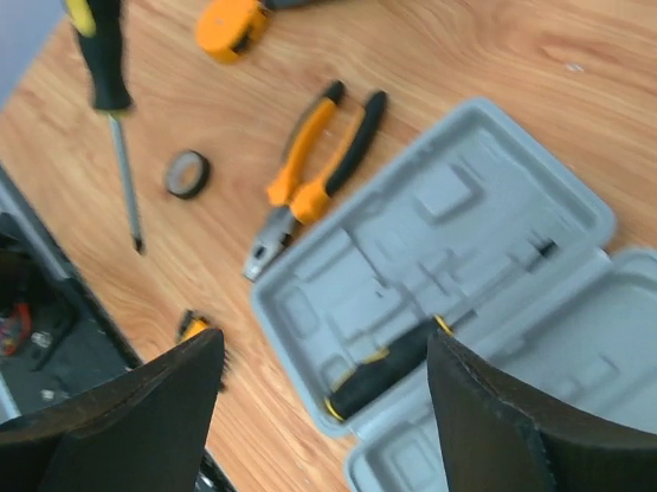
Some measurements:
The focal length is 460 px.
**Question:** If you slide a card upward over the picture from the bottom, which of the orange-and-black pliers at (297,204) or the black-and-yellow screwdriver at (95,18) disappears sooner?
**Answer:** the orange-and-black pliers

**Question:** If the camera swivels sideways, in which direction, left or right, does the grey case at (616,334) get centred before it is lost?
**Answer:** right

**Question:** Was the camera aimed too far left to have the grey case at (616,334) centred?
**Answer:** yes

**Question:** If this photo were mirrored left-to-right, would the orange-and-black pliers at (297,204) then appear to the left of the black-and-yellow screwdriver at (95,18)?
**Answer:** yes

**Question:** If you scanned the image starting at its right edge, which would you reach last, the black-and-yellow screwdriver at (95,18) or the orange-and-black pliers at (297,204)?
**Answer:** the black-and-yellow screwdriver

